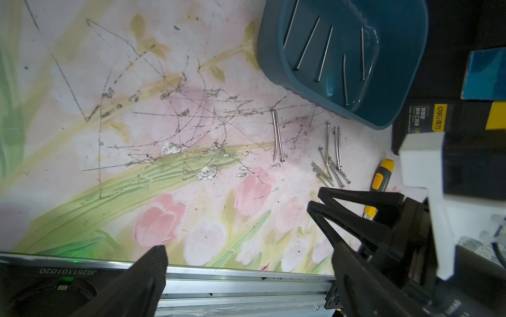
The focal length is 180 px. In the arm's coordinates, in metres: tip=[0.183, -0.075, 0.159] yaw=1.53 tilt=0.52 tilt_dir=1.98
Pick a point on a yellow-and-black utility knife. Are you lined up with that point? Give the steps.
Yellow-and-black utility knife: at (381, 178)
Spot straight below the gripper: (195, 170)
Offset right in the picture ≈ 0.392 m
Offset up in the picture ≈ -0.075 m
Picture right, in the arm's axes = (cos(yaw), sin(yaw)) = (cos(1.53), sin(1.53)) = (0.041, 0.999)
Picture up, in the arm's axes = (-sin(yaw), cos(yaw)) = (-0.999, 0.041)
Move = offset right * picture right + offset up * picture up = 0.392 * (0.041, 0.999) + (-0.075) * (-0.999, 0.041) = (0.091, 0.389) m
New position = tip + move = (0.183, -0.075) + (0.091, 0.389) = (0.274, 0.314) m
Distance to move = sqrt(0.091^2 + 0.389^2) = 0.400 m
Lined up (within 0.02 m)? 0.400 >= 0.02, so no
